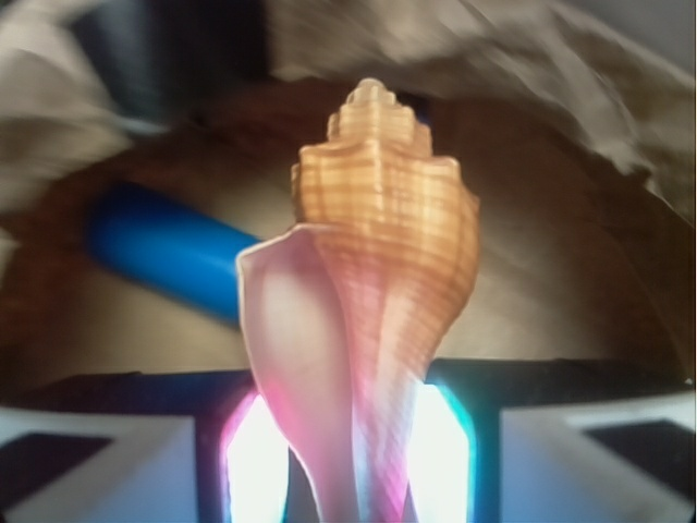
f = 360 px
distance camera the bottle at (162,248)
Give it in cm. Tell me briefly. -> The depth is 13.2cm.
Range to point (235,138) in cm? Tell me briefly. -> 16.5cm or so.
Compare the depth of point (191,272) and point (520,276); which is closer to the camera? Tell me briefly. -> It looks like point (191,272) is nearer.
